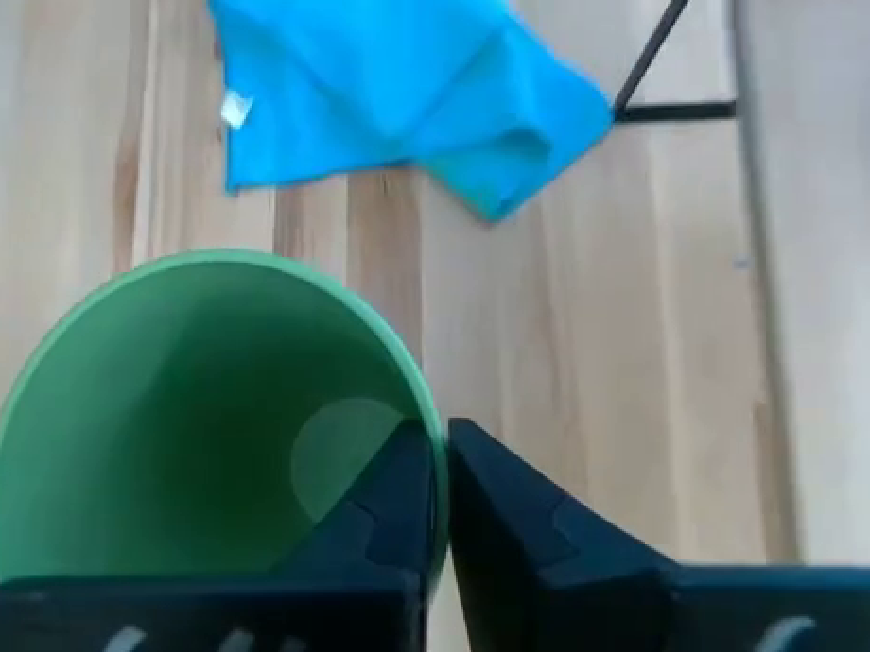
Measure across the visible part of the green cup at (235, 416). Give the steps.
Actual size: about 7.2 cm
Endpoints: (0, 416), (439, 416)
Size in pixels = 439 - 0 = 439 px
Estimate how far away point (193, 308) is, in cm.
11.6
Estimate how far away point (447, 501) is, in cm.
9.2
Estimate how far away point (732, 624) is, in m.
0.04
